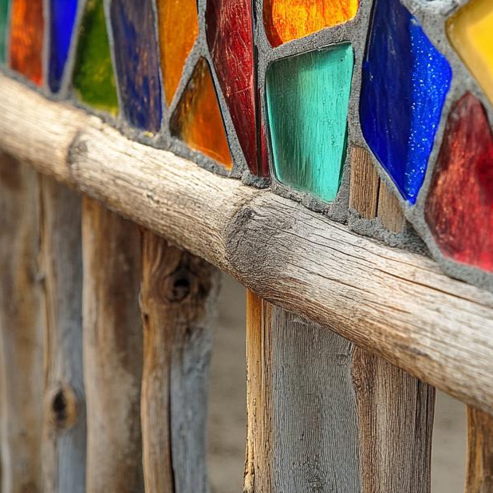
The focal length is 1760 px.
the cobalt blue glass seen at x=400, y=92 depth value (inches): 45
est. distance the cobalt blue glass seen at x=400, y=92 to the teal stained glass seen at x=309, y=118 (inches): 5
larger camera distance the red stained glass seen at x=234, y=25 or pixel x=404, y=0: red stained glass seen at x=234, y=25
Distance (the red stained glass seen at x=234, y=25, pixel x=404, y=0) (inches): 9
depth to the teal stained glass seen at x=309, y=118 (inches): 49
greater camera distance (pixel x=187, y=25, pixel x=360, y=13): pixel x=187, y=25
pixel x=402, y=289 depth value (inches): 45
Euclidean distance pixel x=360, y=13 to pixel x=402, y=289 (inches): 7
